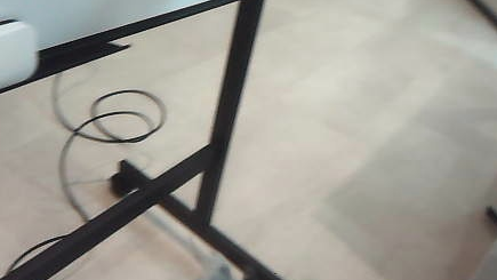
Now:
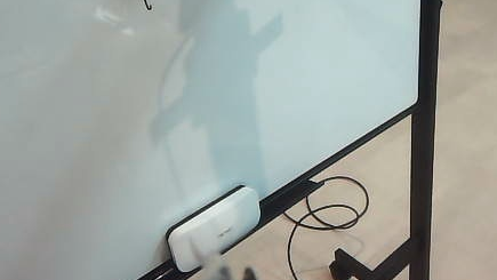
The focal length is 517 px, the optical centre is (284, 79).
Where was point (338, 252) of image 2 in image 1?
[122, 163]
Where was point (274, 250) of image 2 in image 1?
[44, 159]
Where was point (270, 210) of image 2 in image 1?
[52, 64]
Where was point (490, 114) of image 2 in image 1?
[295, 53]
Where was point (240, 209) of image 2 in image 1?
[8, 47]
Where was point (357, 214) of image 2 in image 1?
[149, 128]
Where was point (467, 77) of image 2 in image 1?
[280, 16]
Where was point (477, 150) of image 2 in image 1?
[278, 82]
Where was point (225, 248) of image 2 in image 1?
out of view
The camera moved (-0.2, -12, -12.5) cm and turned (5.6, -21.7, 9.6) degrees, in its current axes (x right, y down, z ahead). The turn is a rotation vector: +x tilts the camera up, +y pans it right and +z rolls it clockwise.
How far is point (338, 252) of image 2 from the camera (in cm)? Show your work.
Match in image 1: (122, 163)
Lens distortion: small
Without the rotation = (122, 163) rotated by (-5.6, 21.7, -9.6) degrees = (341, 221)
Shift in y = 221 - 252 = -31 px
Pixels from centre = 221 - 79 = 142 px
Depth = (focal length × move down - pixels from centre × move ahead) / shift = (517 × (-12) - 142 × (-12.5)) / (-31) = (-6204 - (-1775)) / (-31) = -4429 / (-31) = 142.9 cm
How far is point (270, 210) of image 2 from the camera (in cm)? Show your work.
Match in image 1: (52, 64)
Lens distortion: small
Without the rotation = (52, 64) rotated by (-5.6, 21.7, -9.6) degrees = (265, 134)
Shift in y = 134 - 210 = -76 px
Pixels from centre = 134 - 79 = 55 px
Depth = (focal length × move down - pixels from centre × move ahead) / shift = (517 × (-12) - 55 × (-12.5)) / (-76) = (-6204 - (-687.5)) / (-76) = -5516.5 / (-76) = 72.6 cm
